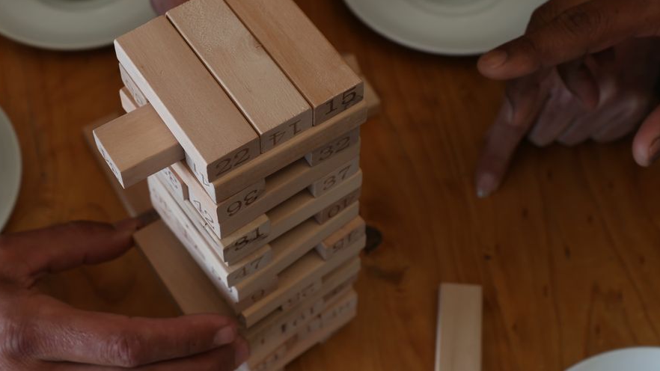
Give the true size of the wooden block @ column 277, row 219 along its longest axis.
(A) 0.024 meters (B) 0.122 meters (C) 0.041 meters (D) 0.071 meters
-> D
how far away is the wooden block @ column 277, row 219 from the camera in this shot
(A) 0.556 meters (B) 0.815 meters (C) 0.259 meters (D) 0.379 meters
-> A
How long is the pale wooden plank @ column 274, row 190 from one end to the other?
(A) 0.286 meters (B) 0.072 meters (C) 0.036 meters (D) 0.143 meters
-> B
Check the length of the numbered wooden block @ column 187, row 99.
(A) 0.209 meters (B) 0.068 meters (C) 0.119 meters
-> B
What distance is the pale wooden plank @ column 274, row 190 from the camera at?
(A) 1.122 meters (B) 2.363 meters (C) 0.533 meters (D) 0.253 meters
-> C
